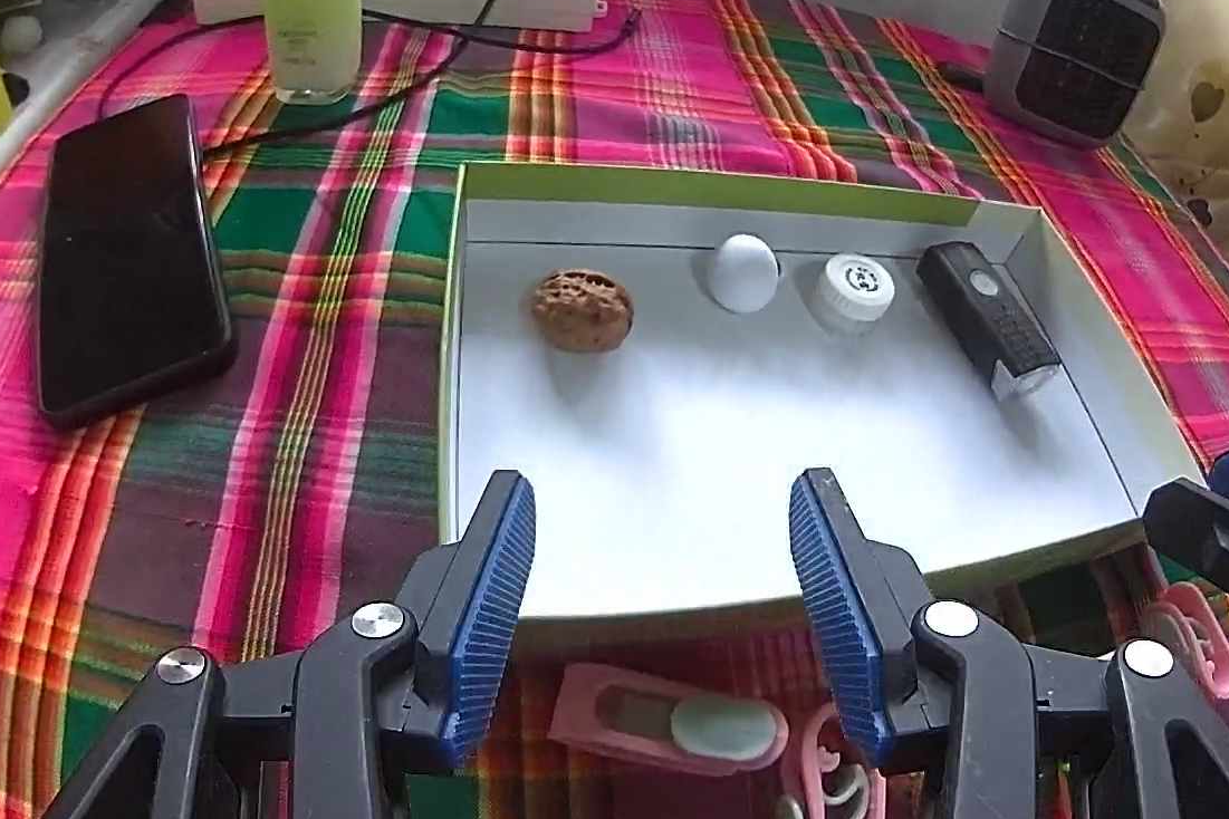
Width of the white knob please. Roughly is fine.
The estimated width of the white knob is 26 mm.

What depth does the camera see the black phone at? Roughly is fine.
In this image, the depth of the black phone is roughly 189 mm.

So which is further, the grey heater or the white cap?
Measured from the camera, the farther of the grey heater and the white cap is the grey heater.

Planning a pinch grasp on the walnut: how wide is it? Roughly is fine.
The walnut is roughly 30 mm across.

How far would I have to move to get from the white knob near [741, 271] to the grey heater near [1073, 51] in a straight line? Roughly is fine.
In the real scene, the white knob and the grey heater are separated by 322 mm, point to point.

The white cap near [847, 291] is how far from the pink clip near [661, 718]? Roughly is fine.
The Euclidean distance from the pink clip to the white cap measures 151 mm.

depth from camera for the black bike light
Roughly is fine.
As far as I can tell, the black bike light is 229 mm from the camera.

